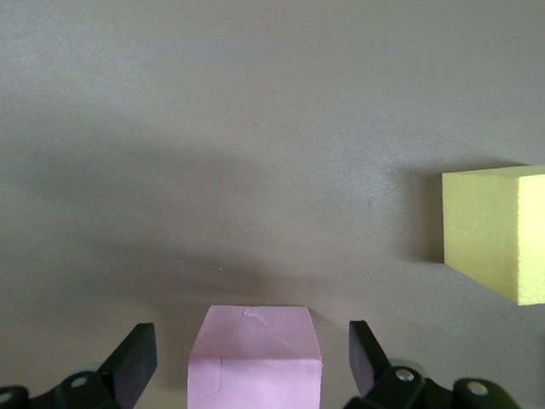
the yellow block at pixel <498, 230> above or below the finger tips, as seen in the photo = Above.
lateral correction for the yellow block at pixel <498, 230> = Right.
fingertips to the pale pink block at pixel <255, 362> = 0.019 metres.
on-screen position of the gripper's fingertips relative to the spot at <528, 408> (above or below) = Above.
